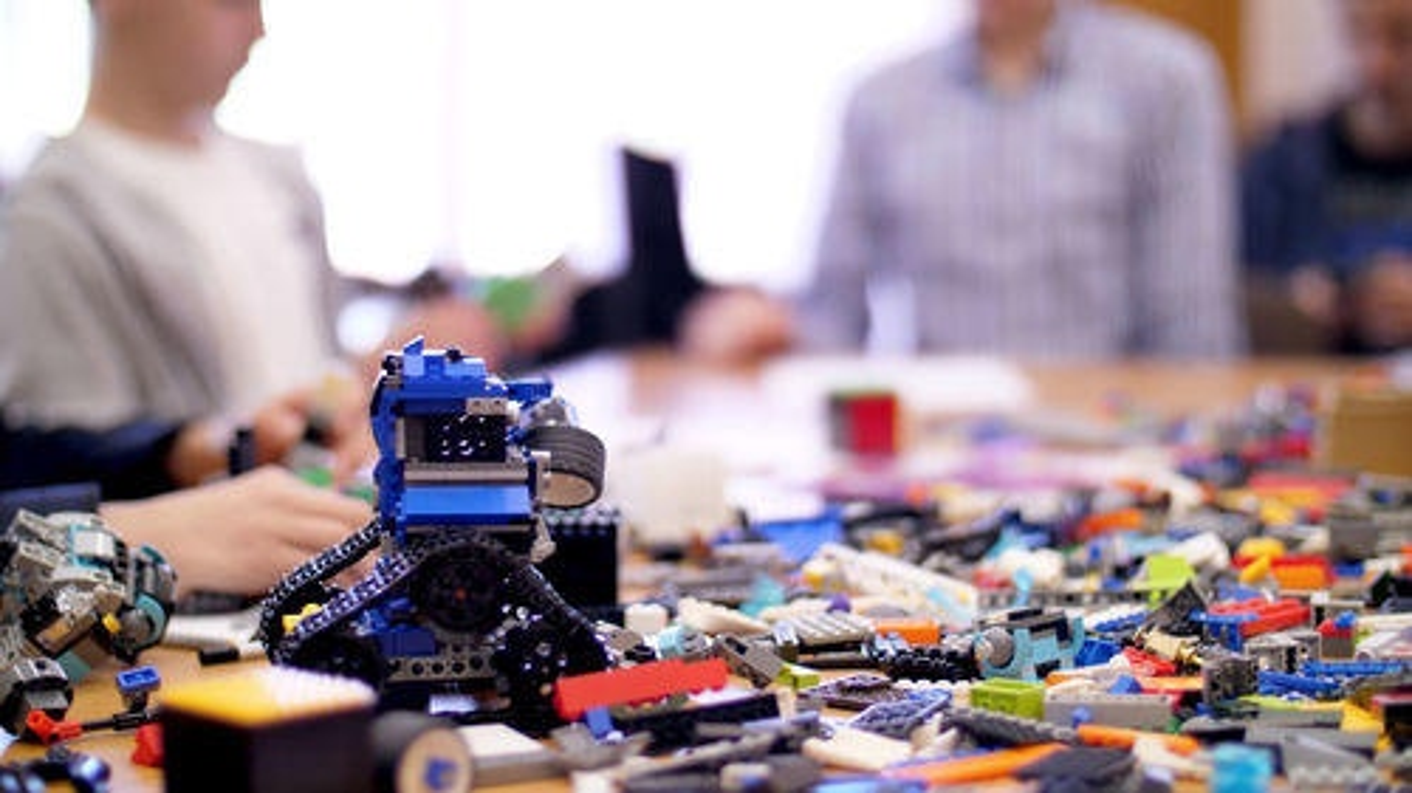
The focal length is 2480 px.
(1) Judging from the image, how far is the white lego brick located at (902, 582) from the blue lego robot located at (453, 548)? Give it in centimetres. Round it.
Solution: About 31 centimeters apart.
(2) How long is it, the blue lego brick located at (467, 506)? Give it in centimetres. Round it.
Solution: Roughly 5 centimeters at its longest.
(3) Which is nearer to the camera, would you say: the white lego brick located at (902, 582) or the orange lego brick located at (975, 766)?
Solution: The nearer one is the orange lego brick.
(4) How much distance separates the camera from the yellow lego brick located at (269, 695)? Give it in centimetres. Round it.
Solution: Depth: 83 centimeters.
